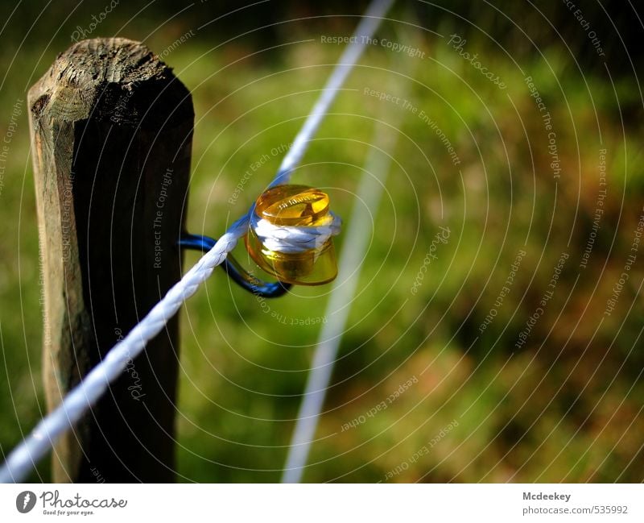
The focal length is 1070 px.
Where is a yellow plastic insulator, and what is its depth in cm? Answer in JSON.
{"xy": [291, 216], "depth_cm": 44.3}
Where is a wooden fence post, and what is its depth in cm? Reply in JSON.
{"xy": [112, 247], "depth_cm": 44.1}
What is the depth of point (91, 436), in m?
0.488
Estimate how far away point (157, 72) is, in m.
0.426
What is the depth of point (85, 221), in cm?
43.1
